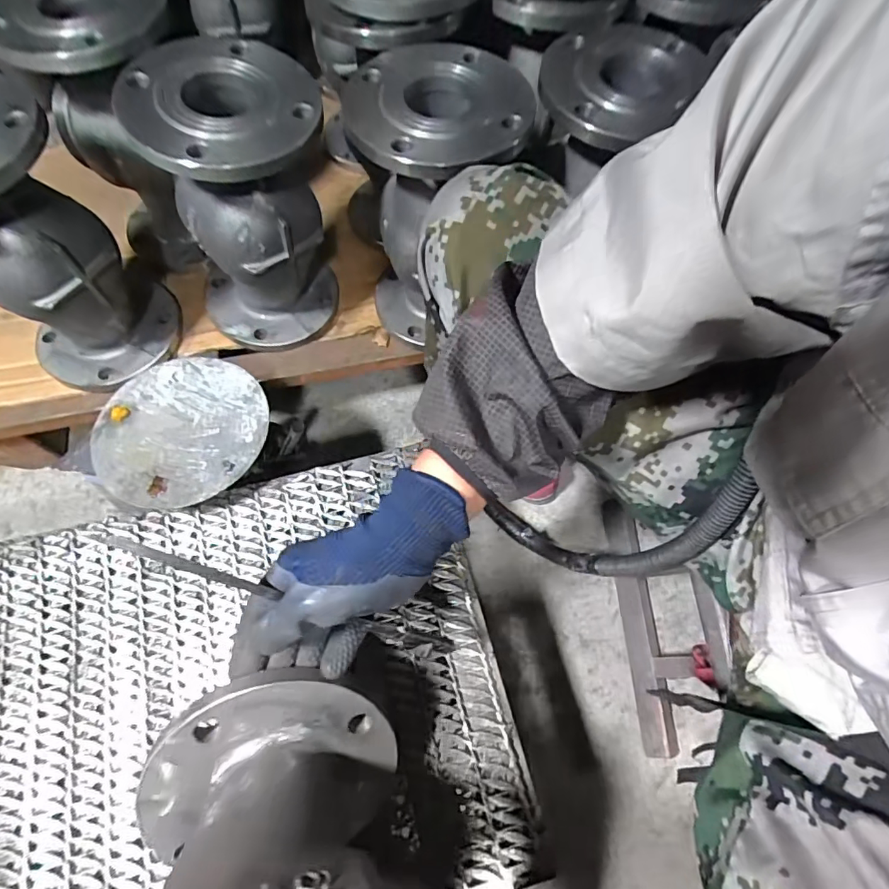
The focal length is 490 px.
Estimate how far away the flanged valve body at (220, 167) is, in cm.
54.2
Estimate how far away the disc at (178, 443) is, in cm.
49.9
